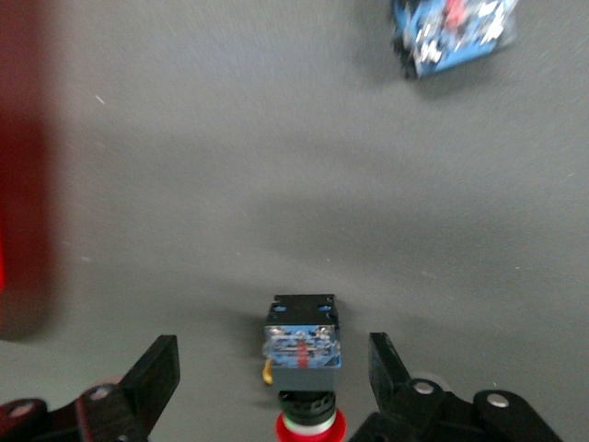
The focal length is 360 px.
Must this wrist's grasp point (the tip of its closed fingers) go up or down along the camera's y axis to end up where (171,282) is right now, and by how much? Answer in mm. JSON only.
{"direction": "up", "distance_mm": 31}

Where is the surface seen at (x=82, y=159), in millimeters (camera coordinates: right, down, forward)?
(-106, -32, 175)

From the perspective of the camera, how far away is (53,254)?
194mm

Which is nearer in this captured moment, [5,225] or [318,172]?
[318,172]

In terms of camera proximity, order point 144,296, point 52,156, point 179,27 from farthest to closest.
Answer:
point 144,296 > point 52,156 > point 179,27

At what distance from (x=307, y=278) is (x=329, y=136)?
7.2 centimetres

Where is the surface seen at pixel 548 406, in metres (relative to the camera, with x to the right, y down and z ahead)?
(0.139, 0.100, 0.196)

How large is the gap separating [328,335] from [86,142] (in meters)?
0.147

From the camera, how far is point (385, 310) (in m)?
0.186

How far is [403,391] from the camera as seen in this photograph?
107 millimetres

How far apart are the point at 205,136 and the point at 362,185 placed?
3.01 inches

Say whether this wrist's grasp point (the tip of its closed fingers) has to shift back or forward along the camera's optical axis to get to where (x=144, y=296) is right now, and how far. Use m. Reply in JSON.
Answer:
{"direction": "forward", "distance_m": 0.033}

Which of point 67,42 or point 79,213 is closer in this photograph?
point 67,42

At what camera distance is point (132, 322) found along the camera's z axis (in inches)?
8.04

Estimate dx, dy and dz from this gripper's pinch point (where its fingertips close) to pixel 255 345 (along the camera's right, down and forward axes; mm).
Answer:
(-13, 6, 37)

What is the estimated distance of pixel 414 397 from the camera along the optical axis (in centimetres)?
10.3

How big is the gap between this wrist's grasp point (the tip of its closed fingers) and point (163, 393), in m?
0.050

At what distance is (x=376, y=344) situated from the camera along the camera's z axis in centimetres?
13.9

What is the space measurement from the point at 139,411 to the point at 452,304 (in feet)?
0.485

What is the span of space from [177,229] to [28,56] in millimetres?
102

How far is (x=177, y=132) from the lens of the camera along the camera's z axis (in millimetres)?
167

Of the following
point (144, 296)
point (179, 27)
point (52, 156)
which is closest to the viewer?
point (179, 27)

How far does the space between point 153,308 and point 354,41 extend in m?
0.170

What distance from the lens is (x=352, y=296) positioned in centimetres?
18.5

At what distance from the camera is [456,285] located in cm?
17.8

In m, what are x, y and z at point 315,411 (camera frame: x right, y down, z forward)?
(0.008, 0.088, 0.168)

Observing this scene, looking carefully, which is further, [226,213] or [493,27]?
[226,213]
